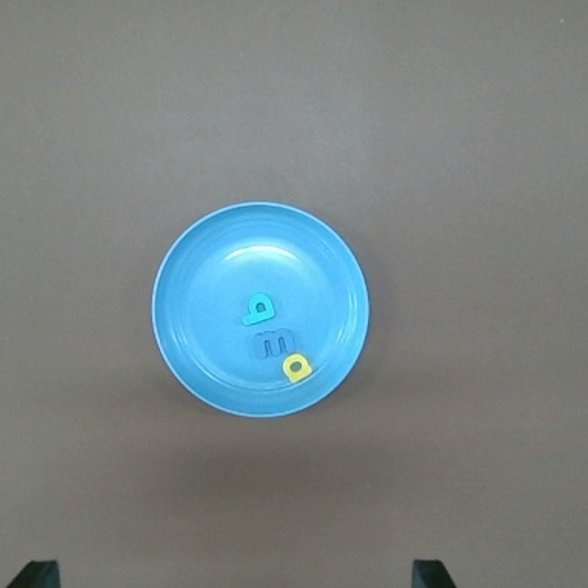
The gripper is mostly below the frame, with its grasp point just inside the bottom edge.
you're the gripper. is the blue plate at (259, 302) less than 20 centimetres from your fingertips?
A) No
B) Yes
A

